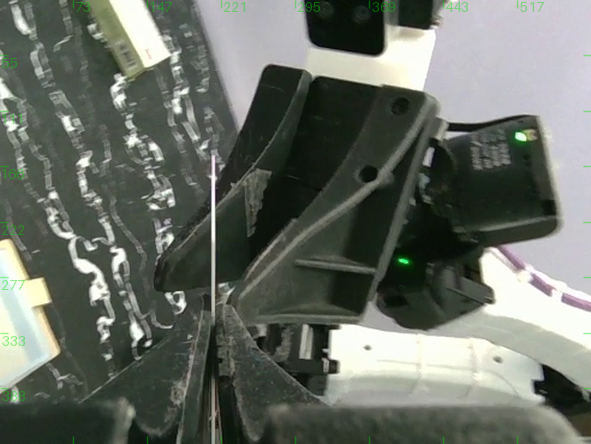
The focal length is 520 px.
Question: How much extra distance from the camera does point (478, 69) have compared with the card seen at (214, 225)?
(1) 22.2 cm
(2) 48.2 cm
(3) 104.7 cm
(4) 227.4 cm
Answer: (2)

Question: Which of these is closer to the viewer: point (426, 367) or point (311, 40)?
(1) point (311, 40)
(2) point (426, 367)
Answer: (1)

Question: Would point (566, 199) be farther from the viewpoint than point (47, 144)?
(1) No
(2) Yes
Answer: (2)

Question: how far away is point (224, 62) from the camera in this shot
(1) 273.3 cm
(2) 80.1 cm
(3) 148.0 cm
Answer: (2)

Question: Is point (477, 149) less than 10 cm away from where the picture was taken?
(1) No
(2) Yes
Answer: (1)

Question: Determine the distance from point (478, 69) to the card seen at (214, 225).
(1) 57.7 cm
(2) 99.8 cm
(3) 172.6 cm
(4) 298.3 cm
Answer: (1)

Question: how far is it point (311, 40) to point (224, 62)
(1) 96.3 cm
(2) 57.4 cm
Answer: (2)

